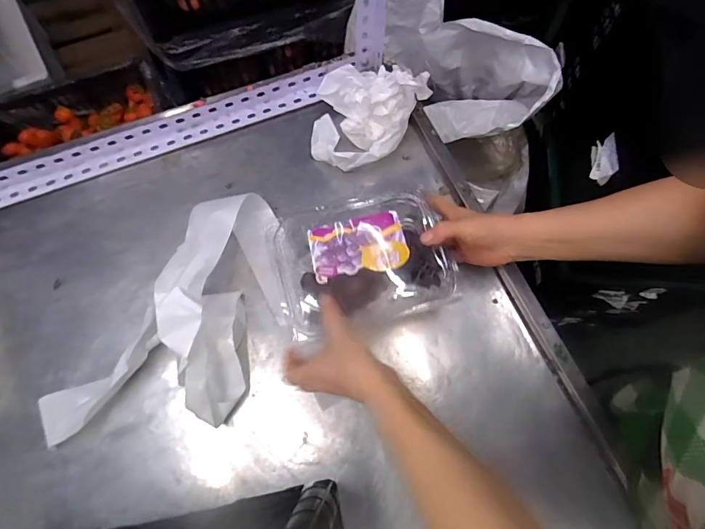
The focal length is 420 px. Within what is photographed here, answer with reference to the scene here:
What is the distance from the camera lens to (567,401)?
50.1 cm

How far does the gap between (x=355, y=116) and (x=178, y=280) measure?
0.323 meters

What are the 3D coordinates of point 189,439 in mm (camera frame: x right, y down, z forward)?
(-193, 208, 511)

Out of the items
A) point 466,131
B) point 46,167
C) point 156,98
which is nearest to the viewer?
point 46,167

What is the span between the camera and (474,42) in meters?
0.744

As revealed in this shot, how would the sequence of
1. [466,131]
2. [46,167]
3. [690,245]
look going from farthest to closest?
[466,131] > [46,167] > [690,245]

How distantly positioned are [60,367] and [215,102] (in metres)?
0.410

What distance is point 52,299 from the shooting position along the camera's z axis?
22.17 inches

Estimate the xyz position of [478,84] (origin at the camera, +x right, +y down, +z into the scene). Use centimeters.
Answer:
(26.4, -37.6, 87.7)

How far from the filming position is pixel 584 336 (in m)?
1.160

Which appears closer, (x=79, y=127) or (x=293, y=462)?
(x=293, y=462)

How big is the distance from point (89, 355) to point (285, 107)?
0.438 m

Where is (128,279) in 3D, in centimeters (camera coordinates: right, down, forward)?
(-29.8, 2.0, 57.4)

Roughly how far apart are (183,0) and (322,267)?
1.942 feet

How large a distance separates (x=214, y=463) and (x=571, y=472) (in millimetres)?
415

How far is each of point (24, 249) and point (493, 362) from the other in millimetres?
639

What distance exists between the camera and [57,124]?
3.746ft

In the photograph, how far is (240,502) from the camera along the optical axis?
0.474 m

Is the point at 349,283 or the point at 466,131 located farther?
the point at 466,131

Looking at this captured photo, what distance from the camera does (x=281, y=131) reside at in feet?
2.135

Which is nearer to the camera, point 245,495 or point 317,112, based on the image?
point 245,495

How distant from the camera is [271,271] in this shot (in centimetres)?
56.1

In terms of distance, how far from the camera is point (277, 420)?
0.517 metres
